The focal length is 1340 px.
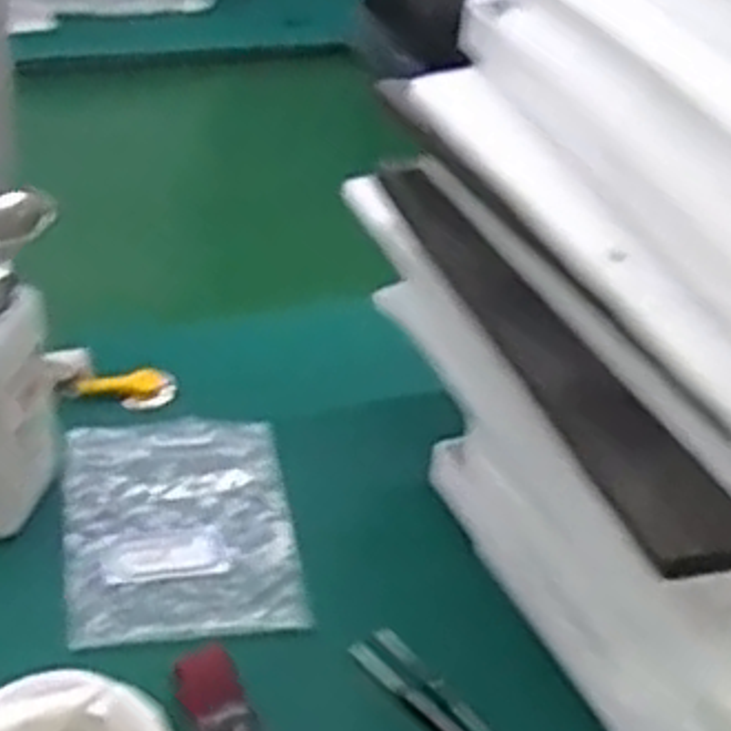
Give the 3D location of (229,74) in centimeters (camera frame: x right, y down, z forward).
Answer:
(-11.7, -25.0, 113.9)

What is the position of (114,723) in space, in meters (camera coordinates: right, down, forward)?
(-0.088, 0.125, 0.471)

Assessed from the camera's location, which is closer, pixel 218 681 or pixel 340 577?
pixel 218 681

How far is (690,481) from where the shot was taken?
1.336 ft

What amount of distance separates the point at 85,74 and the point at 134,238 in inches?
7.00

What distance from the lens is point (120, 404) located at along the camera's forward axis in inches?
25.99

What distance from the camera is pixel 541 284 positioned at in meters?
0.47

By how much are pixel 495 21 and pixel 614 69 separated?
0.07 metres

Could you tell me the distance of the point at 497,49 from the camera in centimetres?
51.7

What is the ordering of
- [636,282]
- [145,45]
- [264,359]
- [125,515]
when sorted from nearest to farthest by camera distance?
[636,282]
[125,515]
[264,359]
[145,45]

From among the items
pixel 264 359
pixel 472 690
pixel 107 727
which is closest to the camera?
pixel 107 727

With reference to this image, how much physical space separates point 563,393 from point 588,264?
0.150ft

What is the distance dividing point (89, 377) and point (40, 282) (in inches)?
21.62

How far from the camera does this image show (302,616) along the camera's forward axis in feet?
1.82

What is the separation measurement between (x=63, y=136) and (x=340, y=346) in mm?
493

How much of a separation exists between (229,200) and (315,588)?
0.69 m

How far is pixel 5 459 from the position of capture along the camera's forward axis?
0.56 metres

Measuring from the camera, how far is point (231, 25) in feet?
3.65

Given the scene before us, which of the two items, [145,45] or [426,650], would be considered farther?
[145,45]

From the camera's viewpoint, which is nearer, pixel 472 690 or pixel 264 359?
pixel 472 690

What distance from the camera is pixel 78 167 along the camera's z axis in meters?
1.12

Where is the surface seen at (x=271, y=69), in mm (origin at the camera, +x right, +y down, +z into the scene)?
(-81, -256, 1148)

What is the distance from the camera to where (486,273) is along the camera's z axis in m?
0.49
